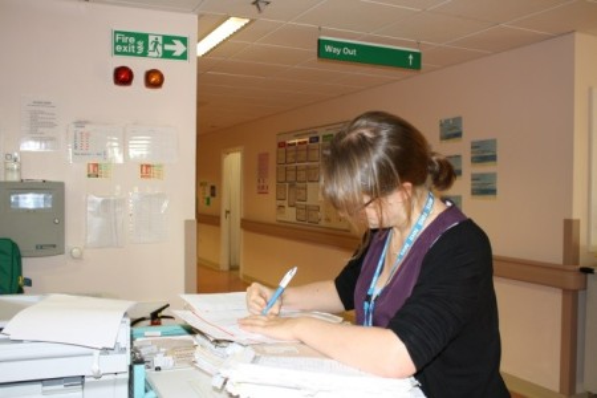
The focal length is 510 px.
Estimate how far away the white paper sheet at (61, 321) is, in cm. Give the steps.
Edge pixels: (7, 321), (119, 332)
Actual size ≈ 25.0 cm
Apparent size = √((119 - 7)² + (332 - 321)²) = 113 px
Distance from the camera = focal length · actual size / apparent size = 510 · 25.0 / 113 = 112.8 cm
